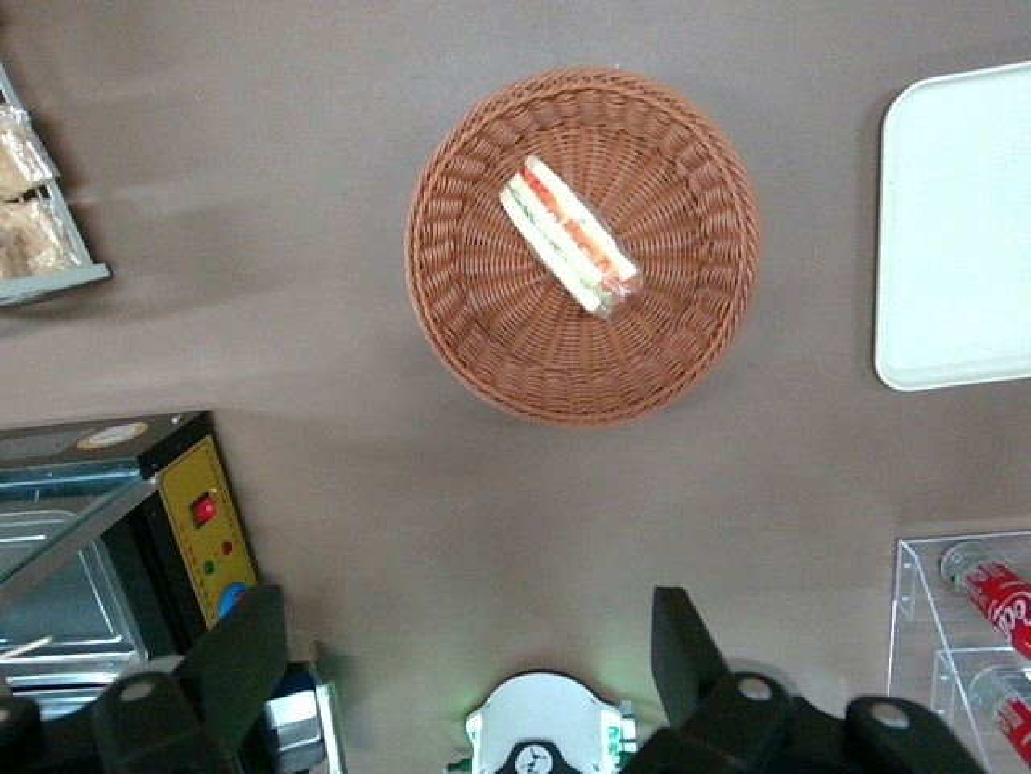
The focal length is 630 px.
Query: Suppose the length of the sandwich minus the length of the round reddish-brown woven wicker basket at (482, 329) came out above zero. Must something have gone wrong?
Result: Yes
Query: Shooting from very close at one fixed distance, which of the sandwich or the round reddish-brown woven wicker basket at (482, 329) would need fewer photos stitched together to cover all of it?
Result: The sandwich
